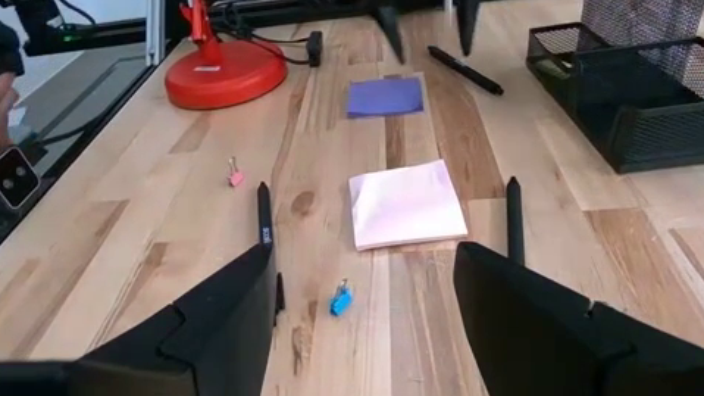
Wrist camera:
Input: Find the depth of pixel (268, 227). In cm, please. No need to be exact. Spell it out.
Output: thirty-five centimetres
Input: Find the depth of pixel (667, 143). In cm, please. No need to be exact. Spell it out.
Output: thirty-six centimetres
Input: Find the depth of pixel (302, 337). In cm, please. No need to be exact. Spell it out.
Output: twenty-eight centimetres
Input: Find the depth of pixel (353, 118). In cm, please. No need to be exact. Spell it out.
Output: forty-seven centimetres
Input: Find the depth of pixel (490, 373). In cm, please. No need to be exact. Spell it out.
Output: nine centimetres
